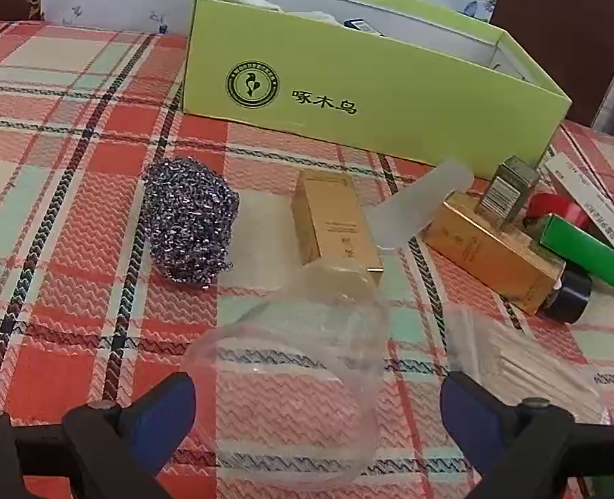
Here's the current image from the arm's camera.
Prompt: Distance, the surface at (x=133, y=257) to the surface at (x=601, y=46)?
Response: about 0.598 m

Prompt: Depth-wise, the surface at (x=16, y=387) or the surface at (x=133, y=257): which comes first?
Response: the surface at (x=16, y=387)

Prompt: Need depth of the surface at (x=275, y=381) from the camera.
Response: about 0.204 m

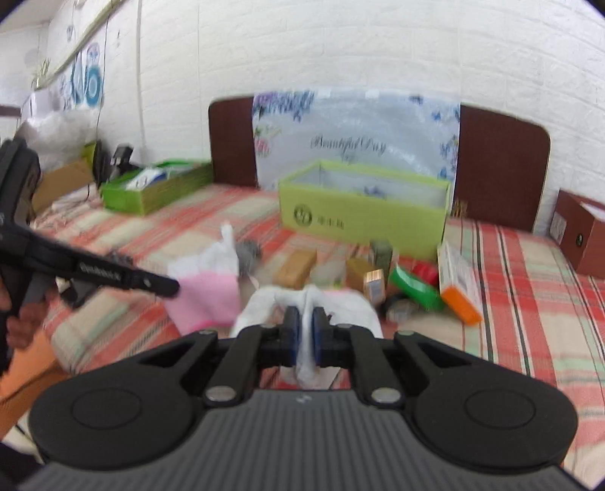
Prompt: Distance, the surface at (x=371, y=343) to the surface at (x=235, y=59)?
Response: about 0.771 m

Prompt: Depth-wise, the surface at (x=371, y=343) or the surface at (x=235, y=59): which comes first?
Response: the surface at (x=371, y=343)

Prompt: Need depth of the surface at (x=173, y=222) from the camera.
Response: about 0.551 m

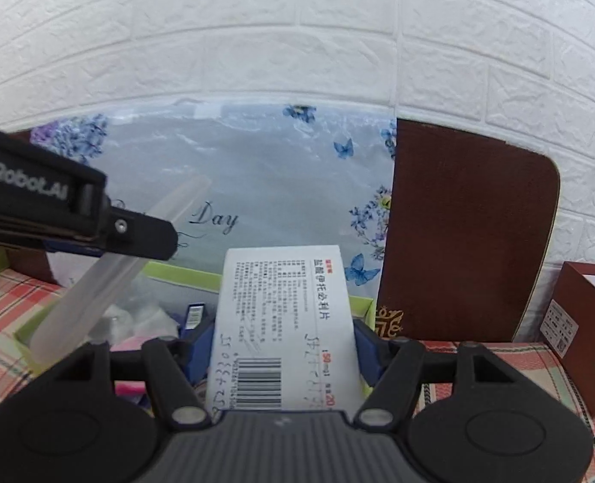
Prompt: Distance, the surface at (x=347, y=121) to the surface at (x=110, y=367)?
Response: about 0.276 m

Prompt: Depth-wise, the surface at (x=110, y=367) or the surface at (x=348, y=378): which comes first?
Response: the surface at (x=110, y=367)

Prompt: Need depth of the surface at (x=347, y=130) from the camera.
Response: about 0.285 m

